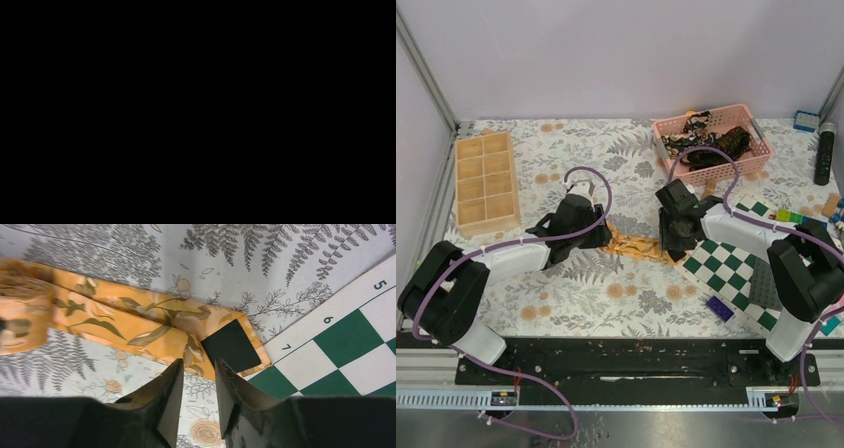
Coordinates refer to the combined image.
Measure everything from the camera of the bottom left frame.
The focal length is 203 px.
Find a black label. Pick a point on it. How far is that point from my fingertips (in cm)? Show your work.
Where the fingertips would meet: pixel (198, 363), depth ≈ 14.9 cm
Black label: pixel (230, 346), depth ≈ 17.2 cm
Ahead = object depth - fingertip depth = 17.2 - 14.9 = 2.3 cm
Right of the fingertips ≈ 2.7 cm
Down from the fingertips ≈ -1.1 cm
Straight-line distance = √(ahead² + right² + down²) = √(2.3² + 2.7² + (-1.1)²) = 3.7 cm
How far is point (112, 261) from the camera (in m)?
0.160
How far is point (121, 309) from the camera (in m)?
0.172
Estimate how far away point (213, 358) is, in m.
0.179
